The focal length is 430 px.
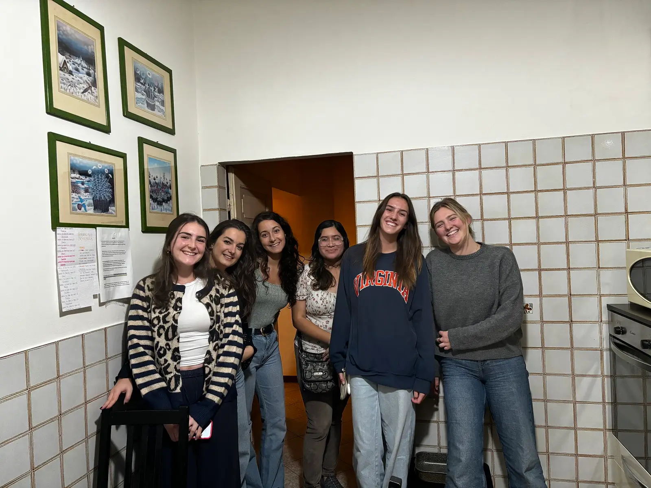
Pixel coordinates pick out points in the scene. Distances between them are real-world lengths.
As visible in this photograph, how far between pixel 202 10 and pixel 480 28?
1.68 metres

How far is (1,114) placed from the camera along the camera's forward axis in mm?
1351

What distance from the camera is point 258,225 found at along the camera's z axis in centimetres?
230

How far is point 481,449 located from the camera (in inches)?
78.3

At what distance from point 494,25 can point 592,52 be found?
1.71ft

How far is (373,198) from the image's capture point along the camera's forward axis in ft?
8.14

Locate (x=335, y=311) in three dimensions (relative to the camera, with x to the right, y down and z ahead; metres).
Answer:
(0.05, 0.33, 2.07)

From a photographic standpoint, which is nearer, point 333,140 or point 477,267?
point 477,267

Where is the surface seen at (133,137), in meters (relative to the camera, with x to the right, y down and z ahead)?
(-0.91, -0.50, 2.02)

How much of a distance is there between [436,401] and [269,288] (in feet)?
3.74

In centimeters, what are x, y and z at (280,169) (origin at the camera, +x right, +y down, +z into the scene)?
(-43, -72, 411)

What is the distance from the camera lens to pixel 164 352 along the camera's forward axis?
1.69m

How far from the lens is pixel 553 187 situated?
7.46ft

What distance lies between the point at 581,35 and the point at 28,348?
9.41 ft

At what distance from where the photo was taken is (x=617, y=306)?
7.06ft

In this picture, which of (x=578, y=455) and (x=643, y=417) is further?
(x=578, y=455)

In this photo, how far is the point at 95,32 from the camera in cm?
177

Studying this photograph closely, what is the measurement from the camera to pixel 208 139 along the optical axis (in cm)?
267

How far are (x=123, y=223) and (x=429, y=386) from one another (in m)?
1.57

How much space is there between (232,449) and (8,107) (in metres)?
1.51
